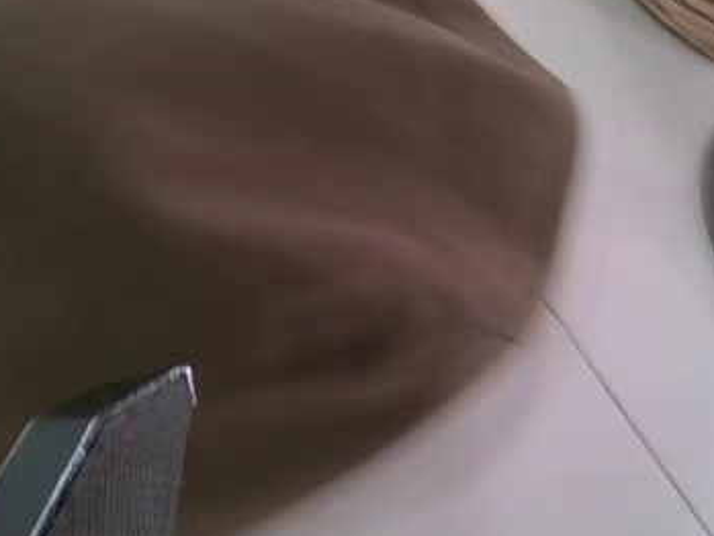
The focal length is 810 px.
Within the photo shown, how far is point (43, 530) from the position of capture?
0.060 m

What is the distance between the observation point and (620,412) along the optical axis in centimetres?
30.3

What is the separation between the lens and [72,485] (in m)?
0.065

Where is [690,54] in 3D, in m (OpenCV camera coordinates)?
(0.173, -0.110, 0.428)

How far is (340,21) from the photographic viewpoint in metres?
0.191

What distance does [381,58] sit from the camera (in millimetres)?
197

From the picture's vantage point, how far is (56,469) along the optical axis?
0.218 ft

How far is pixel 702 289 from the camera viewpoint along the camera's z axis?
0.355 m

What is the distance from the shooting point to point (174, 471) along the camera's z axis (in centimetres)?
9.3

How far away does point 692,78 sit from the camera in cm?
42.1
